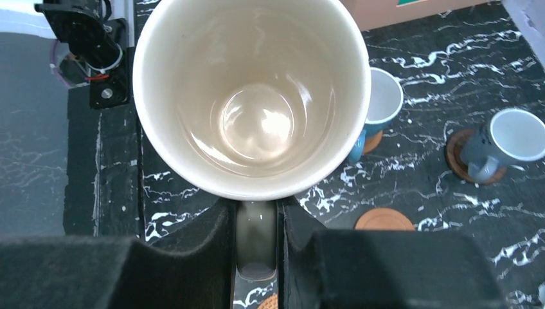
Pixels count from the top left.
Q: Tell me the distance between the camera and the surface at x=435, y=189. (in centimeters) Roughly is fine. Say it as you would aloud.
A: Forty-two centimetres
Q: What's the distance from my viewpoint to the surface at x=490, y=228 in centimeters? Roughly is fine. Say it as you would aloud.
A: Thirty-nine centimetres
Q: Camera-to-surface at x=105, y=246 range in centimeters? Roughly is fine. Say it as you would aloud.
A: Three centimetres
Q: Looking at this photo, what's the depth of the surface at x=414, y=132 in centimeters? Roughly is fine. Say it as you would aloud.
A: Forty-five centimetres
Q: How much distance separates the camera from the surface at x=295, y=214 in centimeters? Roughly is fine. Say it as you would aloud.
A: Ten centimetres
